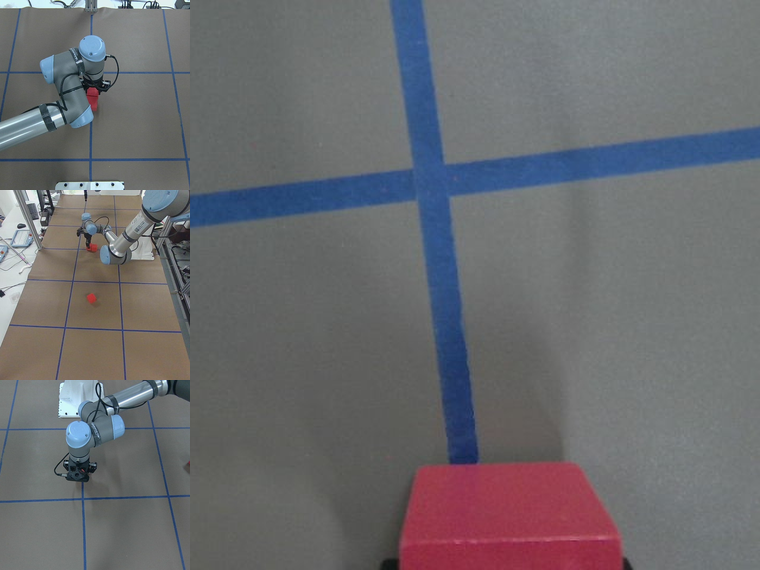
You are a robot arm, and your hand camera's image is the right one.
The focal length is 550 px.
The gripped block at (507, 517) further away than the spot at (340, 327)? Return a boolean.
false
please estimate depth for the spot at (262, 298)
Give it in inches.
Its depth is about 6.9 inches.
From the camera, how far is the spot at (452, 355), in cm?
It's 17.9 centimeters away.
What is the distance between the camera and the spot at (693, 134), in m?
That's 0.177 meters.
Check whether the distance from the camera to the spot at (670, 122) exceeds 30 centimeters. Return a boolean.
false
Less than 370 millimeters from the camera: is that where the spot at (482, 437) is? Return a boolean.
true
